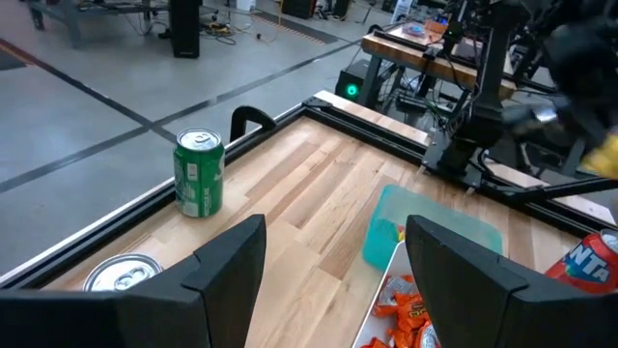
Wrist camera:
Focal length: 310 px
nearest to cam (the silver soda can at column 127, row 269|the green can at column 200, row 151) = The silver soda can.
length estimate for the green can at column 200, row 151 = 13 cm.
the green can at column 200, row 151 - width = 6 cm.
distance from the green can at column 200, row 151 to the silver soda can at column 127, row 269 = 17 cm.
